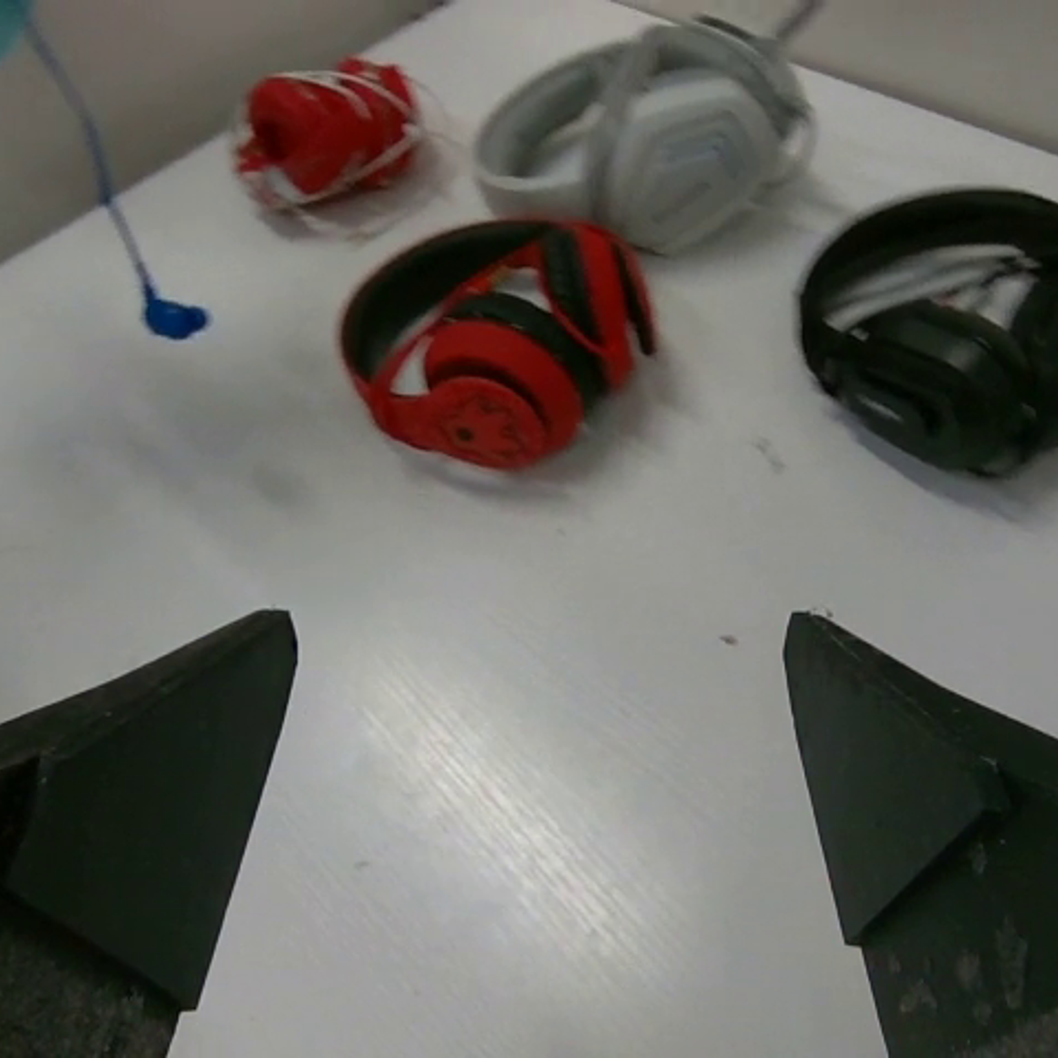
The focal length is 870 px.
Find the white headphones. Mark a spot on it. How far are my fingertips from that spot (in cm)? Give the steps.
Where the fingertips would meet: at (534, 634), depth ≈ 14.9 cm
White headphones: at (693, 126), depth ≈ 47.6 cm
Ahead = object depth - fingertip depth = 47.6 - 14.9 = 32.7 cm
Right of the fingertips ≈ 7.5 cm
Down from the fingertips ≈ -23.8 cm
Total distance = √(ahead² + right² + down²) = √(32.7² + 7.5² + (-23.8)²) = 41.1 cm
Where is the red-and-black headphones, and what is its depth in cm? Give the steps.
Location: (516, 373)
Edge pixels: (362, 398), (645, 285)
Size in the image = √((645 - 362)² + (398 - 285)²) = 305 px
True size ≈ 15.2 cm
Distance = focal length · true size / size in the image = 870 · 15.2 / 305 = 43.4 cm
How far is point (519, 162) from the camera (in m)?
0.59
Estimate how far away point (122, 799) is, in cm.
9.4
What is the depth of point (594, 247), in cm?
42.8
